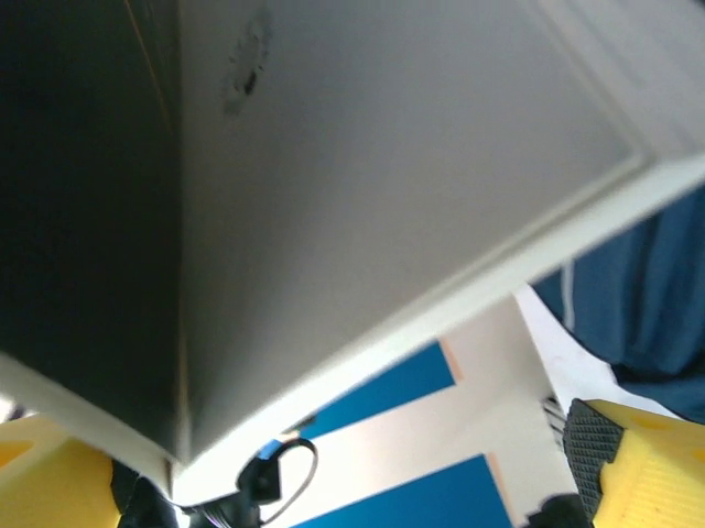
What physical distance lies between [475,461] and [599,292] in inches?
21.11

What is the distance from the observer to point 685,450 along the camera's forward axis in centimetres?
6.9

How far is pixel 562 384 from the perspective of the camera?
0.618 metres

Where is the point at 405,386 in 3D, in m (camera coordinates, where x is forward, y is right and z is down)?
(0.740, 0.095, 0.210)

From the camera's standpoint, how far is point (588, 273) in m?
0.297

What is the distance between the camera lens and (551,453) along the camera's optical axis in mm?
726

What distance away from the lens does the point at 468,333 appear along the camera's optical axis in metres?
0.742

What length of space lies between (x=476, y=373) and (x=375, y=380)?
0.173 m

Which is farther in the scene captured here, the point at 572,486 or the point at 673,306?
the point at 572,486

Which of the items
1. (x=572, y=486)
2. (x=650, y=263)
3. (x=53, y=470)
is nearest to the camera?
(x=53, y=470)

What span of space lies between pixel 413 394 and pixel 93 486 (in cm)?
70.5

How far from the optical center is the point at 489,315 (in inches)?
29.20

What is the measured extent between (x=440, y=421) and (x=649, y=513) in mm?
710

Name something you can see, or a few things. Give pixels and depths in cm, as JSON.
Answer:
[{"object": "bag", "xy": [650, 297], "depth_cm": 26.1}]

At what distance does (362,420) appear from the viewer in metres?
0.739

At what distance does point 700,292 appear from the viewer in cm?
23.5

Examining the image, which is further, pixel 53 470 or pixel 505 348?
pixel 505 348

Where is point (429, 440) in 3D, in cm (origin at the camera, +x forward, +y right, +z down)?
(73.2, 13.3, 30.0)
